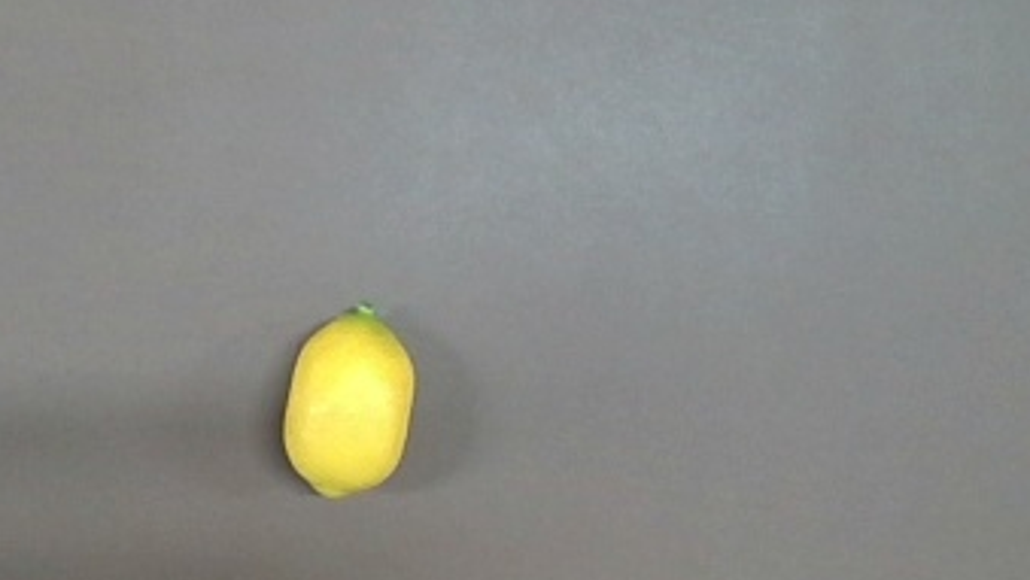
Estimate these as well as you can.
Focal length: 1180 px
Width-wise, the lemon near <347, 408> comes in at 6 cm.
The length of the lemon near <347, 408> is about 9 cm.
